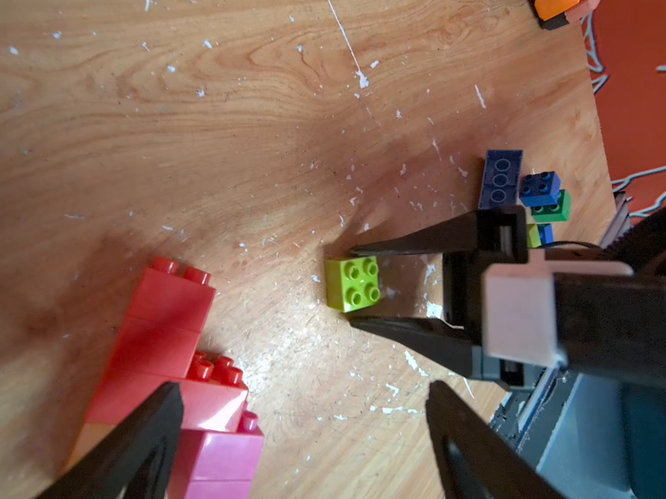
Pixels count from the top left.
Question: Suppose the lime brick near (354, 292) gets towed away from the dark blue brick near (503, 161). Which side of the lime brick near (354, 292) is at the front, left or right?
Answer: left

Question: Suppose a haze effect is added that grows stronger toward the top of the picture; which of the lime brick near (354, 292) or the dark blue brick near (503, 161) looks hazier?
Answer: the dark blue brick

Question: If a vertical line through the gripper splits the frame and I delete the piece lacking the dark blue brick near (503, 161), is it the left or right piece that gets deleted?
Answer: left

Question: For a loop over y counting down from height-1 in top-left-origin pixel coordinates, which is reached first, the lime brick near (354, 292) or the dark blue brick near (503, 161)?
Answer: the lime brick

